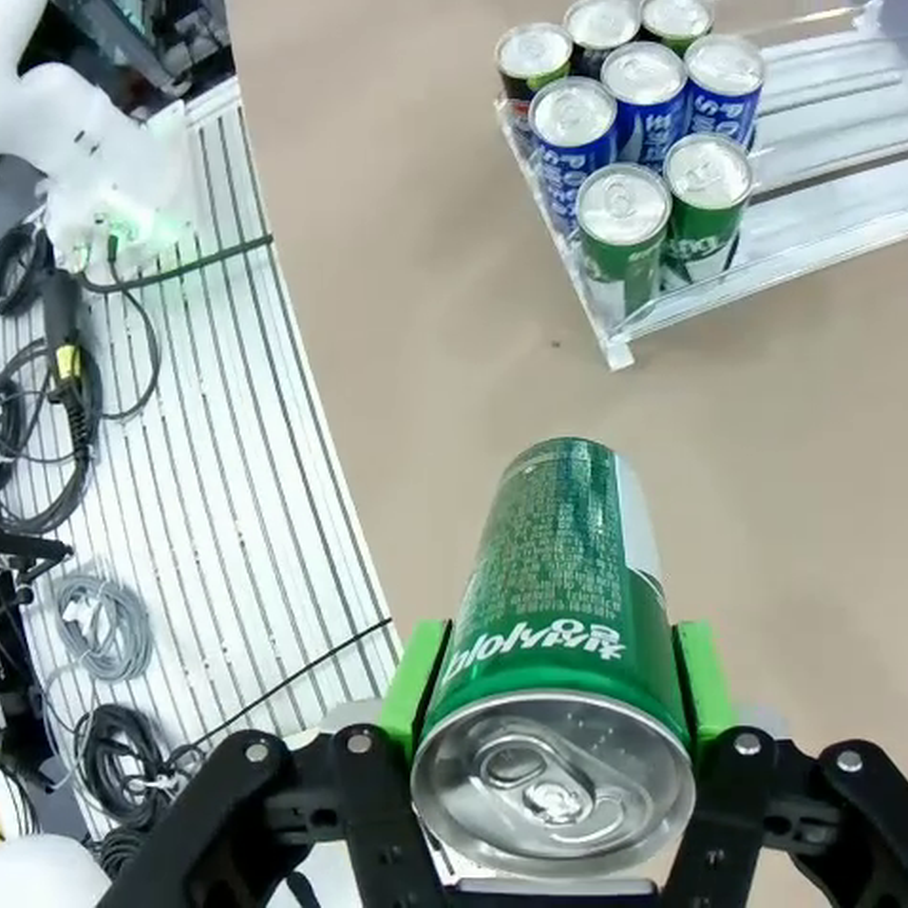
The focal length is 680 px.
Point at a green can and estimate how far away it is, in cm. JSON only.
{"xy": [622, 196], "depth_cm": 35.7}
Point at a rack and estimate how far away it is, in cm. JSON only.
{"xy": [863, 166], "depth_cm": 48.5}
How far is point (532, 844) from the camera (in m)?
0.105
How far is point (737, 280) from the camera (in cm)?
48.3
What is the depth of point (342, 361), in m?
0.517
